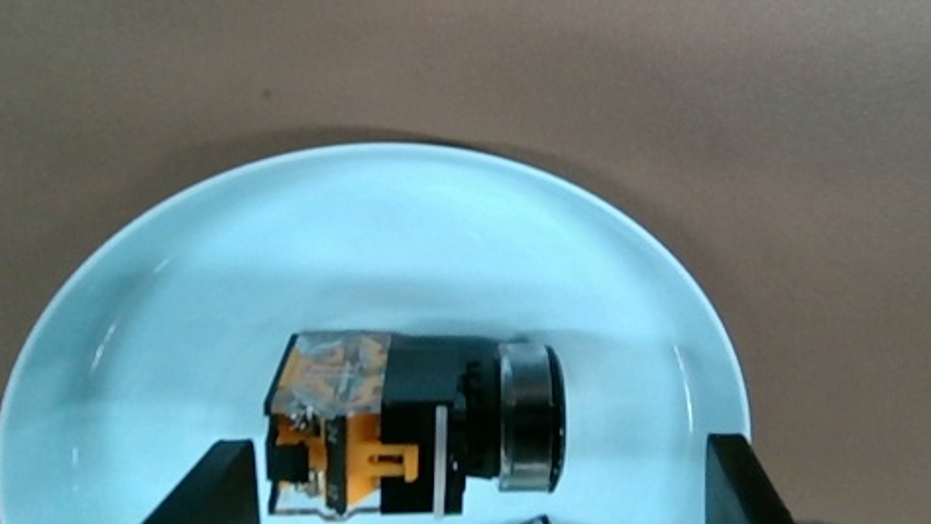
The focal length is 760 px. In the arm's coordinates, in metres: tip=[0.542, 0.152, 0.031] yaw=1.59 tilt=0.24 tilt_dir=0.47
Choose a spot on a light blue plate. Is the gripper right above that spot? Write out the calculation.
Light blue plate: pixel (146, 366)
Spot straight below the gripper: (485, 430)
Error right in the image ≈ -0.084 m
Error up in the image ≈ 0.003 m
Image right, in the arm's axes = (cos(yaw), sin(yaw)) = (cos(1.59), sin(1.59)) = (-0.019, 1.000)
Image up, in the arm's axes = (-sin(yaw), cos(yaw)) = (-1.000, -0.019)
Move = error right × image right + error up × image up = -0.084 × (-0.019, 1.000) + 0.003 × (-1.000, -0.019) = (-0.001, -0.084) m
Target = tip + move = (0.542, 0.152) + (-0.001, -0.084) = (0.541, 0.068) m
Distance to move = √((-0.001)² + (-0.084)²) = 0.084 m
Lined up (within 0.02 m)? 0.084 ≥ 0.02, so no
